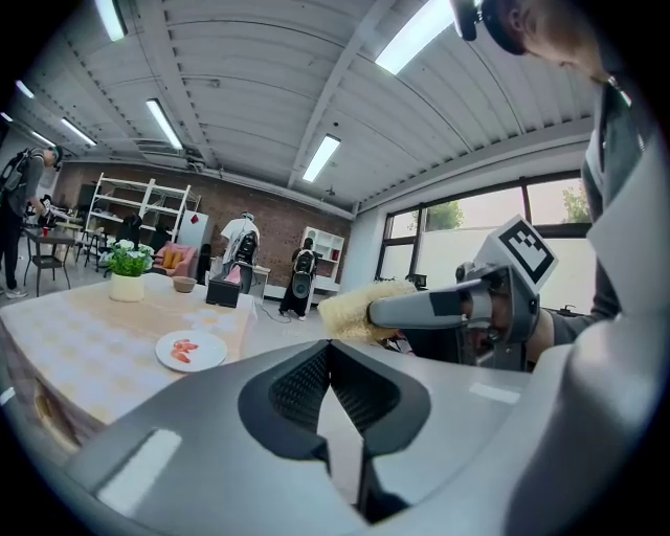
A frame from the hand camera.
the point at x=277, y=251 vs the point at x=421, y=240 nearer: the point at x=421, y=240
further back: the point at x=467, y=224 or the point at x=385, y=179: the point at x=385, y=179
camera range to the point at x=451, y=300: 0.10 m
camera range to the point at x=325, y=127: 1.75 m
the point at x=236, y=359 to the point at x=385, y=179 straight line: 3.26 m
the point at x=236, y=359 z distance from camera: 0.29 m
